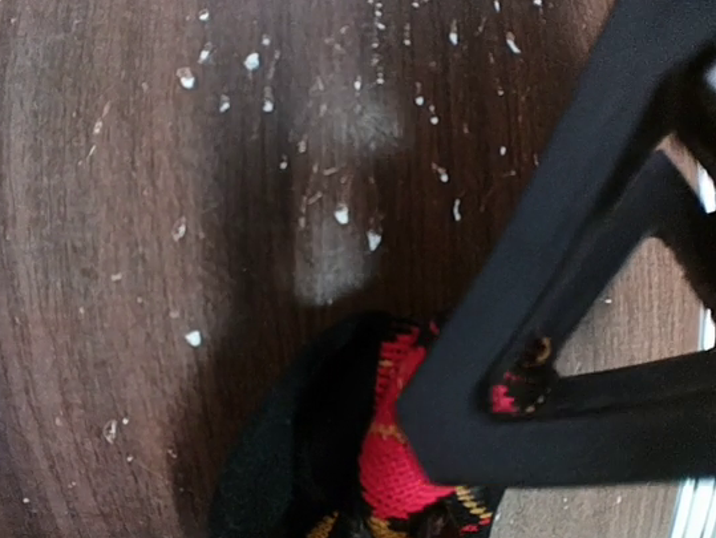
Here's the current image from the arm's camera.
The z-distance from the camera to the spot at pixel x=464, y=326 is 6.0 centimeters.
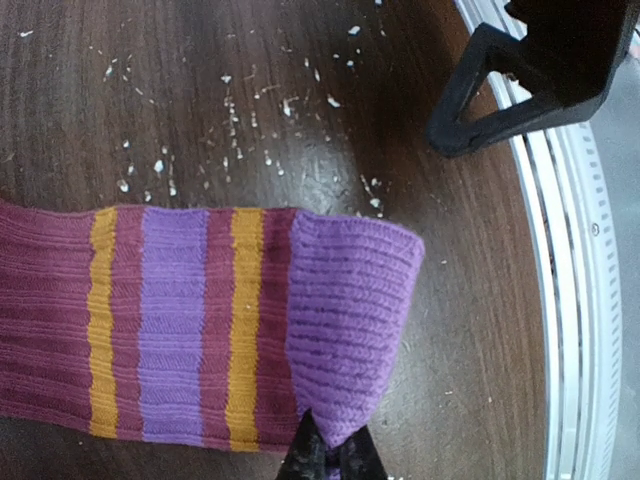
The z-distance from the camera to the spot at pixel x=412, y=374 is 14.2 centimeters.
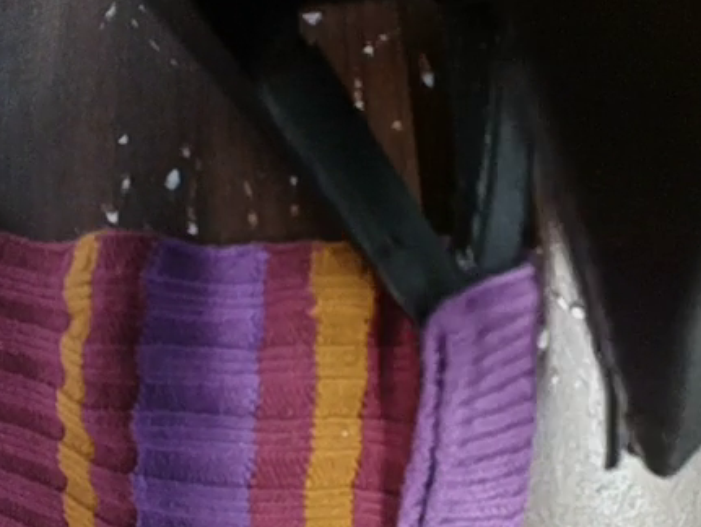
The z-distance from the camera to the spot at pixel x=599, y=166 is 3.0 centimeters.
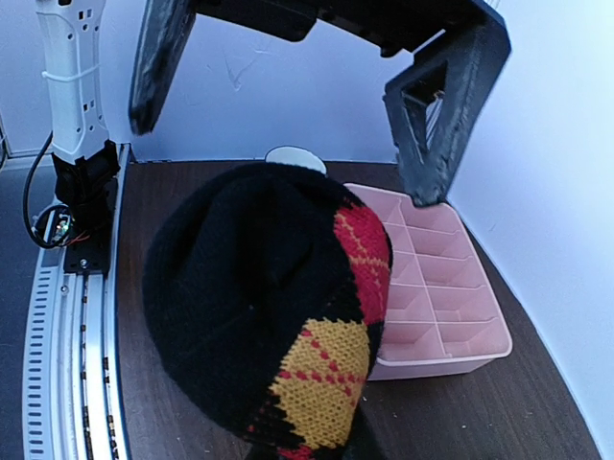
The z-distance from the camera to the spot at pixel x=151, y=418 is 28.4 centimeters.
